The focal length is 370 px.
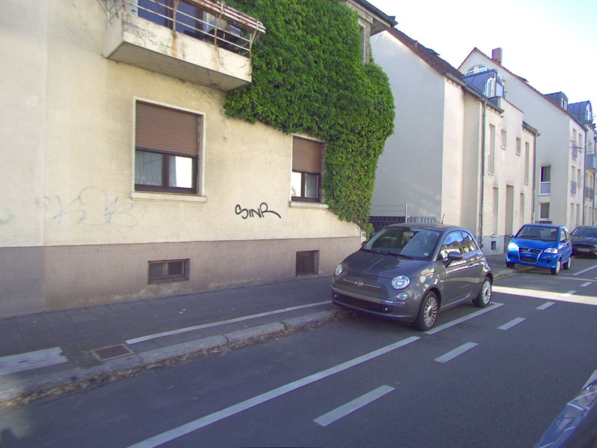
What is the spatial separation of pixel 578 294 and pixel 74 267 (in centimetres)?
997

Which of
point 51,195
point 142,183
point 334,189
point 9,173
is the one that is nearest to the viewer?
point 9,173

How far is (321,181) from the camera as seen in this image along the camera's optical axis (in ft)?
31.8

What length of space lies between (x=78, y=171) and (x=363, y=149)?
6.99m

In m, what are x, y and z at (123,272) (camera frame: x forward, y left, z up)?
(6.09, 2.94, -0.78)

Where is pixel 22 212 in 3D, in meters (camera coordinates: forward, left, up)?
(5.12, 3.96, 0.16)

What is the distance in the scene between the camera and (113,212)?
5.99 metres

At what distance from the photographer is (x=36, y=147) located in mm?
5207

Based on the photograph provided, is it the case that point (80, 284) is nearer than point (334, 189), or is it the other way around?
point (80, 284)

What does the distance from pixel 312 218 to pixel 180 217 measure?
3520 millimetres

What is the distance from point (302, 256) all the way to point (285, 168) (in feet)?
7.20

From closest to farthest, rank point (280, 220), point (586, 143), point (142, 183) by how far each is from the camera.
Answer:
point (142, 183) → point (280, 220) → point (586, 143)

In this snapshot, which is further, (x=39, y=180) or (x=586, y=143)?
(x=586, y=143)

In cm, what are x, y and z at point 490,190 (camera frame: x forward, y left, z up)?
(1688, -853, 145)

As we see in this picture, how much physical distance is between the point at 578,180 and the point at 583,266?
19.4m

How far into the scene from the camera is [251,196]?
7.93 m

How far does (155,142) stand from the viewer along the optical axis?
21.5 ft

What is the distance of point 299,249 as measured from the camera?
354 inches

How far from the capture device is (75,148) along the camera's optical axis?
557cm

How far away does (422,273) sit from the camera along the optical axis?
5374mm

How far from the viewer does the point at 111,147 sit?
5.92 meters

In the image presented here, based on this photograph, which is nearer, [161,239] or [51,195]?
[51,195]

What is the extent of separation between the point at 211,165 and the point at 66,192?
2.58 meters
